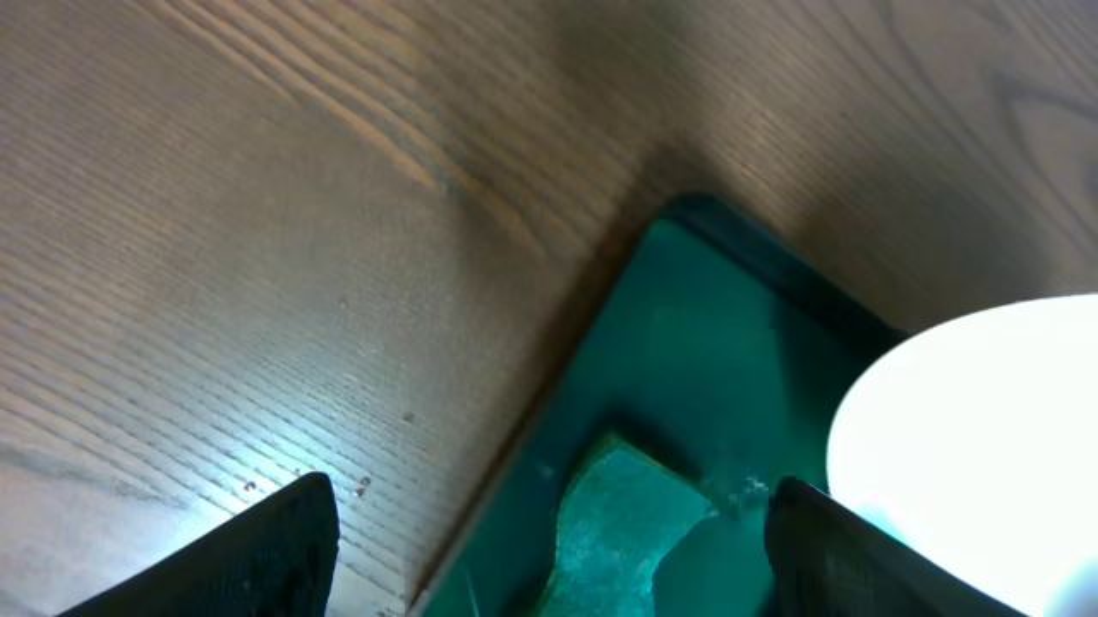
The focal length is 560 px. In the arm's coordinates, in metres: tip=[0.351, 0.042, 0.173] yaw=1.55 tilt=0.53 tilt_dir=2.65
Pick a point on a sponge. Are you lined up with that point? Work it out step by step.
Sponge: at (627, 513)
Spot straight below the gripper: (451, 381)
Offset right in the picture ≈ 0.080 m
Offset up in the picture ≈ -0.060 m
Picture right, in the arm's axes = (cos(yaw), sin(yaw)) = (cos(1.55), sin(1.55)) = (0.021, 1.000)
Picture up, in the arm's axes = (-sin(yaw), cos(yaw)) = (-1.000, 0.021)
Move = offset right × picture right + offset up × picture up = 0.080 × (0.021, 1.000) + (-0.060) × (-1.000, 0.021) = (0.062, 0.079) m
Target = tip + move = (0.351, 0.042) + (0.062, 0.079) = (0.413, 0.121) m
Distance to move = √(0.062² + 0.079²) = 0.100 m
Lined up (within 0.02 m)? 0.100 ≥ 0.02, so no
